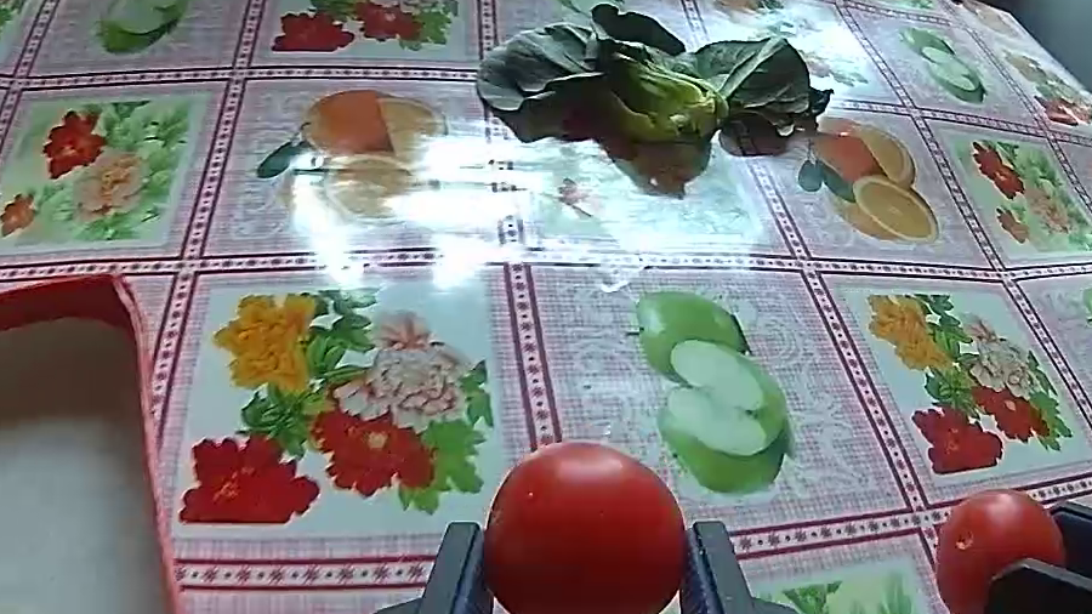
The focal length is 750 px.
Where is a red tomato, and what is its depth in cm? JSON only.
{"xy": [583, 532], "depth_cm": 10.5}
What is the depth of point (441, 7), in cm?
36.3
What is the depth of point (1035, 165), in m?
0.405
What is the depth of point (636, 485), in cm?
11.1
